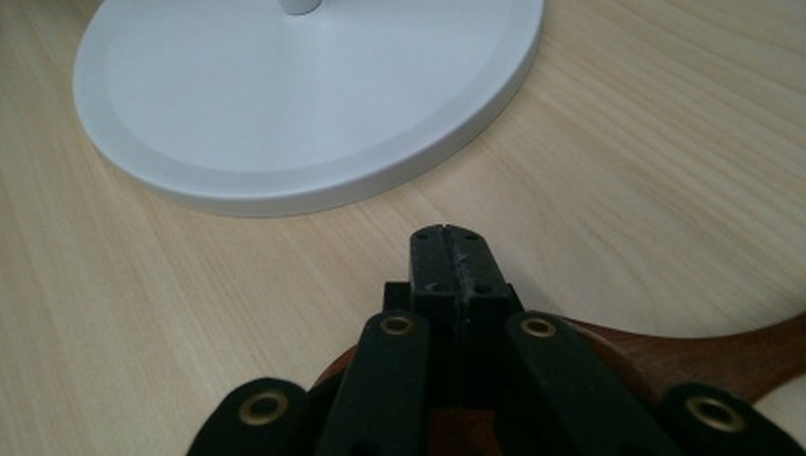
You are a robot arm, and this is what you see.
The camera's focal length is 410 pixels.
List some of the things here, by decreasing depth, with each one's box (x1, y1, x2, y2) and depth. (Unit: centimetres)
white round base: [74, 0, 544, 217]; 16.2 cm
brown wooden spoon: [316, 314, 806, 456]; 9.9 cm

